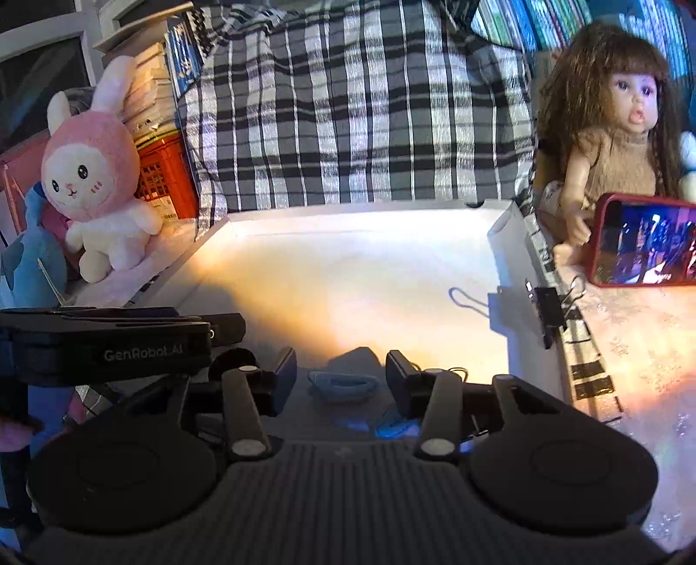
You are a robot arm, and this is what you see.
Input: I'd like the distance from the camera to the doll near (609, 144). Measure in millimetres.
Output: 209 mm.
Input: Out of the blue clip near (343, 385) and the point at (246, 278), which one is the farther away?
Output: The point at (246, 278).
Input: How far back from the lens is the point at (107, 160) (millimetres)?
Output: 301 mm.
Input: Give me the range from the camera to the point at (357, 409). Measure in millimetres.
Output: 170 mm.
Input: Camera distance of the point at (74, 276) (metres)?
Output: 0.38 m.
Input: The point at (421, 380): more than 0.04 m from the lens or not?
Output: Yes.
